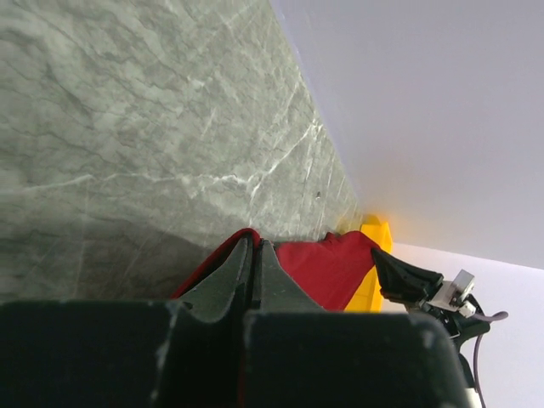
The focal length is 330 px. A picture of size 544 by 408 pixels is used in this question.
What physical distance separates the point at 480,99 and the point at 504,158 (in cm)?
13.8

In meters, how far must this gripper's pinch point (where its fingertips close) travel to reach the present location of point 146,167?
0.094

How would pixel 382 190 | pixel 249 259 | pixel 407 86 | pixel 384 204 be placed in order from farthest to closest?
pixel 384 204 > pixel 382 190 > pixel 407 86 > pixel 249 259

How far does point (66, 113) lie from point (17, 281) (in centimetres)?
7.8

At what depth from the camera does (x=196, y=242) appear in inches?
9.96

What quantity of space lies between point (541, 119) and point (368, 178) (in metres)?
0.297

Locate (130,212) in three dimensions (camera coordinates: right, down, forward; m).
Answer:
(-0.082, 0.004, 0.194)

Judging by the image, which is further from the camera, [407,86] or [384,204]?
[384,204]

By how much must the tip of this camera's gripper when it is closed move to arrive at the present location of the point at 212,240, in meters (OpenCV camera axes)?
(-0.041, 0.011, 0.123)

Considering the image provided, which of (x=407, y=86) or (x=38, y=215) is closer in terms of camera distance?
(x=38, y=215)

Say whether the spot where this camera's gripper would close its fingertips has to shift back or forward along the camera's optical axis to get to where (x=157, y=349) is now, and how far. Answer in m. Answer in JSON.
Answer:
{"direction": "back", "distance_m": 0.115}

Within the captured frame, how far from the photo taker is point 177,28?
0.670 ft

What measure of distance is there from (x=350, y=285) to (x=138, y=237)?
46.8cm

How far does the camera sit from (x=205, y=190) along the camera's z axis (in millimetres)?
253

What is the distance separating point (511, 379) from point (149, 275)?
994 millimetres

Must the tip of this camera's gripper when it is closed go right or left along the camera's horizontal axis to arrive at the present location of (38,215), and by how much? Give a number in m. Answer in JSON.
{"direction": "left", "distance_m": 0.098}

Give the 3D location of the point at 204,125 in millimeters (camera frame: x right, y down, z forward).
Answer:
(-48, -59, 241)

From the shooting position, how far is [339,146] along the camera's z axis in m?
0.538

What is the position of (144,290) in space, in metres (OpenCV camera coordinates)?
(-0.081, 0.054, 0.212)

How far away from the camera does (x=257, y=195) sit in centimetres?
32.9

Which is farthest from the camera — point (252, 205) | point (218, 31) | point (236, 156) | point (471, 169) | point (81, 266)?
point (471, 169)

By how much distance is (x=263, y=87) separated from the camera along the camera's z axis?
308mm

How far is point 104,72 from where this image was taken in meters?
0.166

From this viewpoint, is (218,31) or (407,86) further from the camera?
(407,86)

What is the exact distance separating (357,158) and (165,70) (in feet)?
1.376

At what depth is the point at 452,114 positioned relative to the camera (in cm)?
38.7

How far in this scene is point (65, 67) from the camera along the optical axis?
0.488ft
